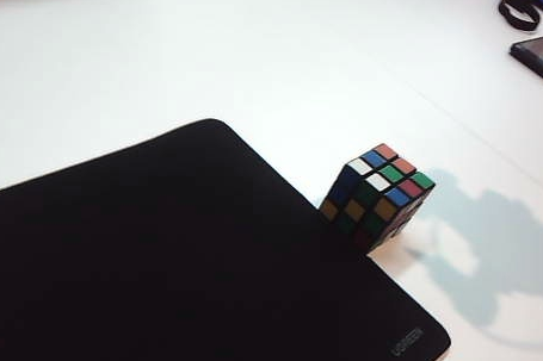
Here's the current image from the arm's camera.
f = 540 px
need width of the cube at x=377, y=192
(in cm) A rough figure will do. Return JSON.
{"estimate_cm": 7}
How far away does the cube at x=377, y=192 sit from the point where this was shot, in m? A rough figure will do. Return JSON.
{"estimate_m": 0.42}
